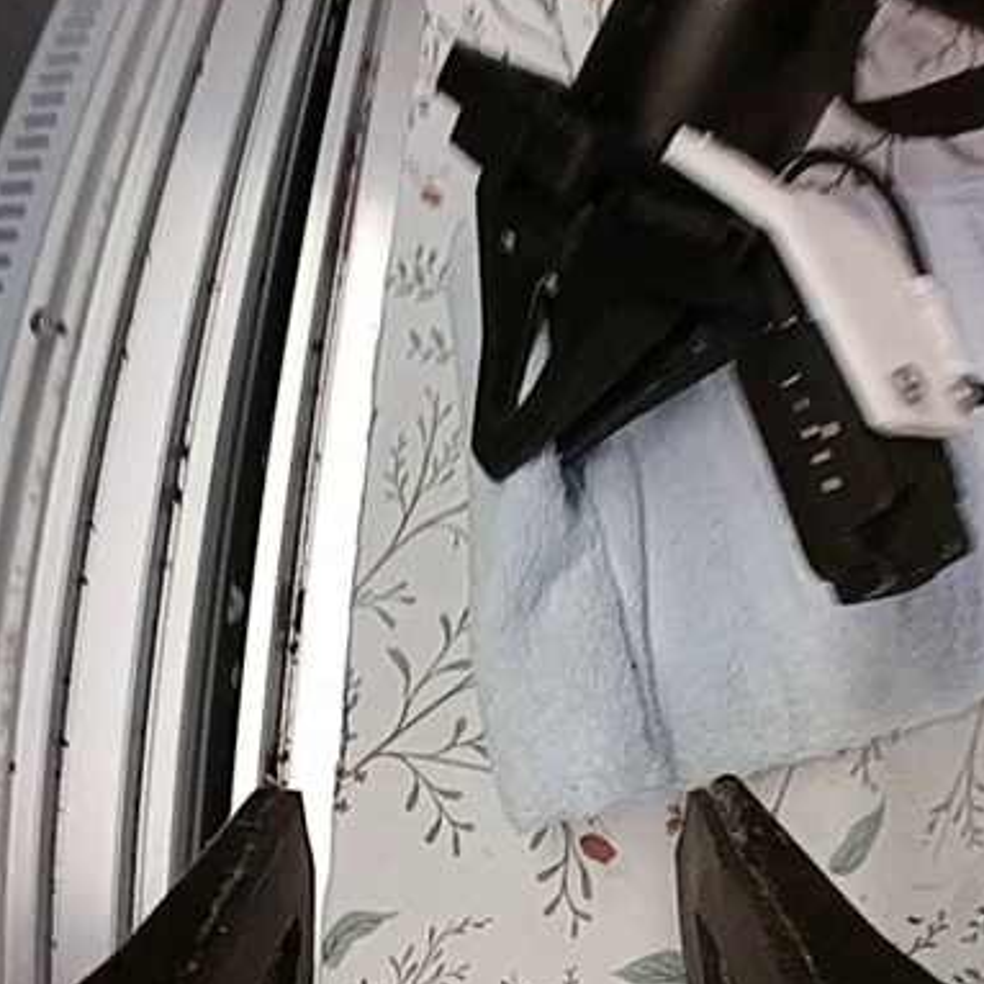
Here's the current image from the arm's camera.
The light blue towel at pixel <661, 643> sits 24 cm from the camera.
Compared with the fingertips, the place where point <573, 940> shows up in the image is lower.
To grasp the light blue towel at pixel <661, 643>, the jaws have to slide right.
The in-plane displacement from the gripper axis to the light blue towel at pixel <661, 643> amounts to 5 cm to the right and 9 cm down.
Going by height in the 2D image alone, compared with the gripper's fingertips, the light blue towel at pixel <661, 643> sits higher.
